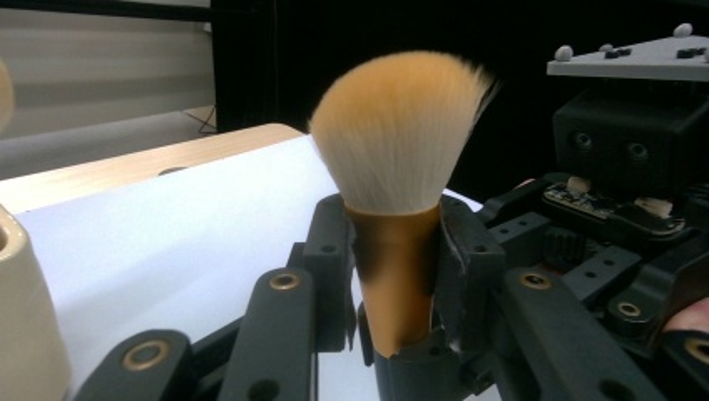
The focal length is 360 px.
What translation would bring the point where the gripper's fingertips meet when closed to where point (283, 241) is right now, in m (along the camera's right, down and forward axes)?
(-0.079, 0.032, 0.236)

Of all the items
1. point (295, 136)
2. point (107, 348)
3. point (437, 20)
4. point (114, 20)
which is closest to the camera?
point (107, 348)

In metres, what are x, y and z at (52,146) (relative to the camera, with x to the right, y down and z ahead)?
(-1.174, -0.212, 1.396)

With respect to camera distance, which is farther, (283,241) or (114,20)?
(114,20)

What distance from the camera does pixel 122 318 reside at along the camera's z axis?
246 mm

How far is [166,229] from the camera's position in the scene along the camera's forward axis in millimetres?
330

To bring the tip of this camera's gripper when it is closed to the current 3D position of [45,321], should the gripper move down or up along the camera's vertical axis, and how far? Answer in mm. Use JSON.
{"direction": "down", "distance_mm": 48}

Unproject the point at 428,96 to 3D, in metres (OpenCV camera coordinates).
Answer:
(0.015, -0.022, 0.076)

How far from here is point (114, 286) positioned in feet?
0.873

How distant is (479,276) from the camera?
0.225 feet

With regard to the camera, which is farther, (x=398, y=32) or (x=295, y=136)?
(x=398, y=32)

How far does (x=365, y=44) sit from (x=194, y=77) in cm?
89.4

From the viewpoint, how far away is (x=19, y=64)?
1.103 meters

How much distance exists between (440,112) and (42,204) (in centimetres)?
41.6

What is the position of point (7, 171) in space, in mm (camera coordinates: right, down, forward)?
(-1226, -104, 1272)

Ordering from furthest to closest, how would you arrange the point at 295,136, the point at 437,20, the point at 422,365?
the point at 437,20 > the point at 295,136 > the point at 422,365

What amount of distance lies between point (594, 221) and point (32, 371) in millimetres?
251

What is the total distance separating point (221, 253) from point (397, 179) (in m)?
0.277

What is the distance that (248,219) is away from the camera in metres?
0.369

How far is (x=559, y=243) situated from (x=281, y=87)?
1.388 meters

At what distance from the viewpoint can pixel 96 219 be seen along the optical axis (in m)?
0.321

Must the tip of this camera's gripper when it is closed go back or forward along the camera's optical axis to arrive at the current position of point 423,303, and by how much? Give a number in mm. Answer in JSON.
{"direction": "back", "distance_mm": 22}

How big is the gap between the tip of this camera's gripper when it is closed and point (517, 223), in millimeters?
66

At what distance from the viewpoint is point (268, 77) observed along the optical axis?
4.532 ft

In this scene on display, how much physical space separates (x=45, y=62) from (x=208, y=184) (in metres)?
1.191

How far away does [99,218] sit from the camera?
0.325 meters

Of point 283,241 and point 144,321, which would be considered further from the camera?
point 283,241
